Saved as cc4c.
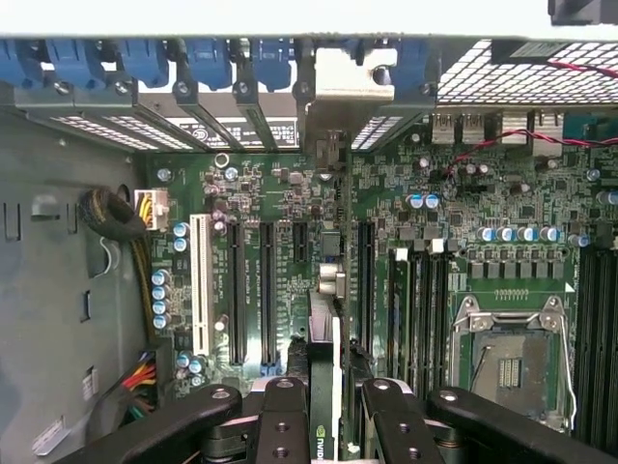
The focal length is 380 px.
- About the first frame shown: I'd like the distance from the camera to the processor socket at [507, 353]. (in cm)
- 24.5cm.
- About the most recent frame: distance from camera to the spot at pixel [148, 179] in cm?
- 23.8cm.
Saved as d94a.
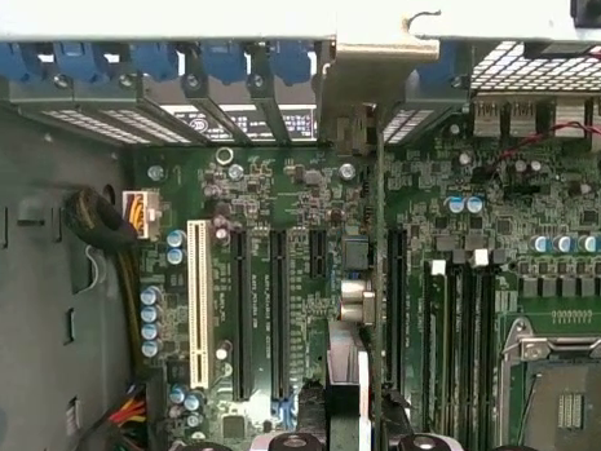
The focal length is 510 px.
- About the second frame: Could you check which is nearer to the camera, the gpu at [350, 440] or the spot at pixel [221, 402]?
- The gpu at [350, 440].
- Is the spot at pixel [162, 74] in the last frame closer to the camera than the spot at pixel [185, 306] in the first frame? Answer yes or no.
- Yes.
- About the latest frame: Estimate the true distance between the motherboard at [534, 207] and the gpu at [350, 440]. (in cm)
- 18.9cm.
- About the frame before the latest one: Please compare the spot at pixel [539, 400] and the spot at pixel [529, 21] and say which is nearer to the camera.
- The spot at pixel [529, 21].
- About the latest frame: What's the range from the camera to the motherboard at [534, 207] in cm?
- 26.4cm.
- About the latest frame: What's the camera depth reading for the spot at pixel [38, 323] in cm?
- 19.3cm.
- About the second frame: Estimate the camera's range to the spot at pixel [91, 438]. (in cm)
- 21.7cm.
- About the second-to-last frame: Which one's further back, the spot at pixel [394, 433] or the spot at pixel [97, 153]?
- The spot at pixel [97, 153].
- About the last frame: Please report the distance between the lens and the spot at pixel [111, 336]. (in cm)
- 25.5cm.
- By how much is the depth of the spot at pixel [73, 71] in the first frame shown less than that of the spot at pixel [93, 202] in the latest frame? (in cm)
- 10.0cm.
